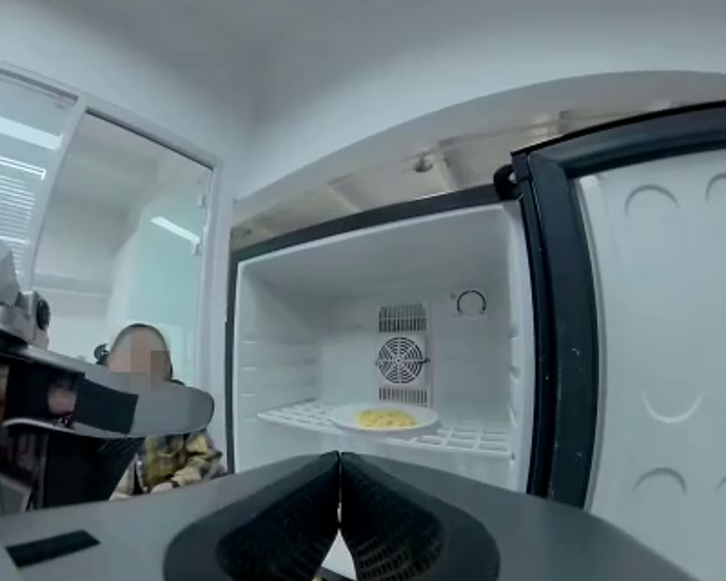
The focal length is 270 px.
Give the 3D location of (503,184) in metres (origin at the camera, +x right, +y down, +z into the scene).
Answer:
(0.129, -0.099, 0.236)

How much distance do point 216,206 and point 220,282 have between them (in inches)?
19.95

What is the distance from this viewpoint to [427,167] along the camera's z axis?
2723mm

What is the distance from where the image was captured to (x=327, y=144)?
1481 millimetres

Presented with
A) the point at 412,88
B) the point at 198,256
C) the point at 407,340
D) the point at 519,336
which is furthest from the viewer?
the point at 198,256

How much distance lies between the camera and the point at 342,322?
1.753ft

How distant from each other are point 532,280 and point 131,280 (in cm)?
176.9

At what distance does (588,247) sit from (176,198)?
2.017 m

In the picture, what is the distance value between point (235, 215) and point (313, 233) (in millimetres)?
1857

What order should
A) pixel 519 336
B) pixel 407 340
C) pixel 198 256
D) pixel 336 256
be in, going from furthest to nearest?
pixel 198 256, pixel 407 340, pixel 336 256, pixel 519 336

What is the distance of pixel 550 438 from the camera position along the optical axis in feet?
0.492

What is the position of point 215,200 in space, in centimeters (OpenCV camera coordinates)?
(-94.4, -60.2, 161.3)

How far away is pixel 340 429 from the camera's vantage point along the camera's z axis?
12.45 inches

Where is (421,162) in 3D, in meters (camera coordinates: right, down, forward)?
(0.608, -1.316, 2.711)

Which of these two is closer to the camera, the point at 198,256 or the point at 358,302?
the point at 358,302

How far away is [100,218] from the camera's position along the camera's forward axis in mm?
1154

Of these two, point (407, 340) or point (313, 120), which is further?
point (313, 120)

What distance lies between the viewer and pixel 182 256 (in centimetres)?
152.0

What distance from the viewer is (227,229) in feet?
5.482

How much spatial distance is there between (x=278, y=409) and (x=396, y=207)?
356 mm

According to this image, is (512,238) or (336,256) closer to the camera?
(512,238)

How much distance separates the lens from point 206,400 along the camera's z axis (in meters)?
0.130

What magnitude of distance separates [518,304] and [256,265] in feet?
1.109
